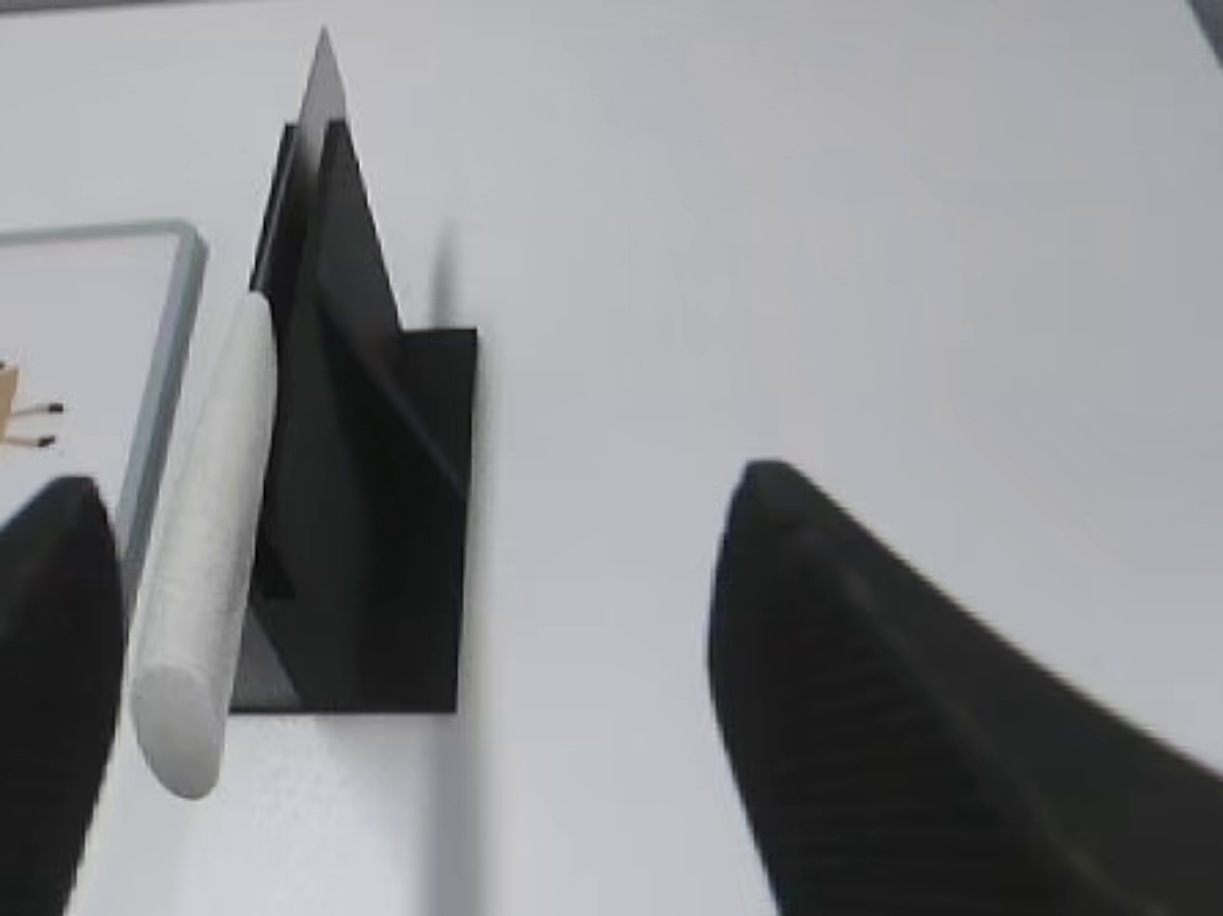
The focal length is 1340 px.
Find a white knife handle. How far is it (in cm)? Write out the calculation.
Position in the image: (198, 566)
Endpoints: (164, 537), (253, 550)
Span in the image = √((253 - 164)² + (550 - 537)²) = 90 px
Physical span ≈ 2.1 cm
Depth = focal length · physical span / span in the image = 1340 · 2.1 / 90 = 31.3 cm
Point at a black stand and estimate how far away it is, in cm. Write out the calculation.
Position in the image: (357, 574)
Endpoints: (364, 185), (364, 711)
Span in the image = 711 - 185 = 526 px
Physical span ≈ 17.3 cm
Depth = focal length · physical span / span in the image = 1340 · 17.3 / 526 = 44.1 cm
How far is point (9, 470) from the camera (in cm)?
50.4
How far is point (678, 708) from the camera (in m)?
0.41
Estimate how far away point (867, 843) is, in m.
0.09
